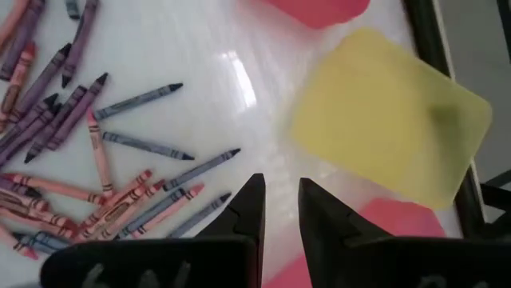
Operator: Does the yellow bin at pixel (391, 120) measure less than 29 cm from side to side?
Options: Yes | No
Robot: Yes
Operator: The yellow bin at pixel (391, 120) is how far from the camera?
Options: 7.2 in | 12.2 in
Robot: 12.2 in
